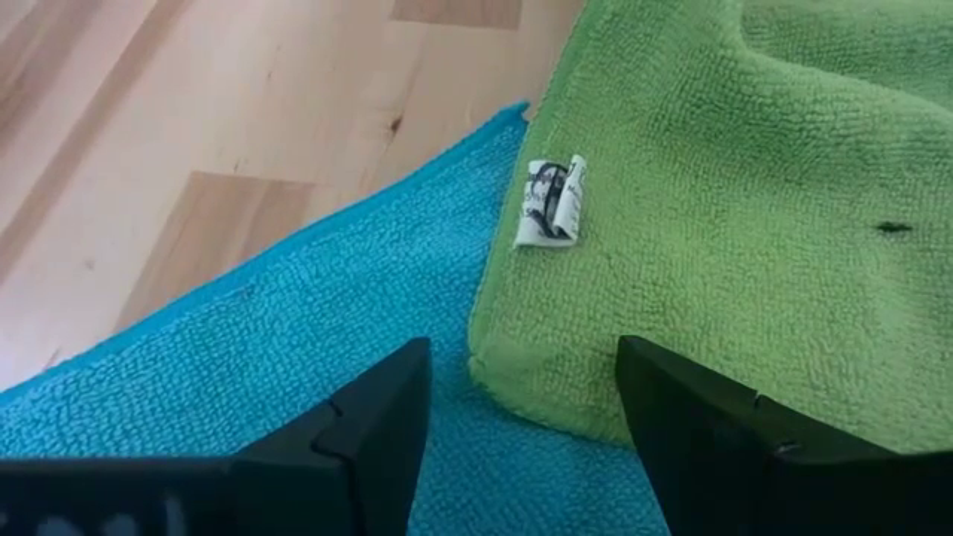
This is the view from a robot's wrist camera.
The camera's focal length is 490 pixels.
<question>Determine the axial distance between the fingertips and the white care label. (in millimeters) A rough figure will do. Return JSON.</question>
<answer>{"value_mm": 20}</answer>
<question>What vertical jog, in the gripper's frame, puts the fingertips in line with the white care label? (in millimeters) A rough figure will do. Return JSON. Use signs: + is up.</question>
<answer>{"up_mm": 23}</answer>
<question>Where is the lime green microfiber towel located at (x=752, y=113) relative to my fingertips, in my own frame? (in millimeters) A rough figure will do. Return JSON. Count right and up and forward as positive.</question>
<answer>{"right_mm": 66, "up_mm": 50, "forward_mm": 44}</answer>
<question>How far do I shift left or right to line up with the white care label? (in millimeters) A rough figure will do. Return JSON. Positive means right.</question>
<answer>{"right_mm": 7}</answer>
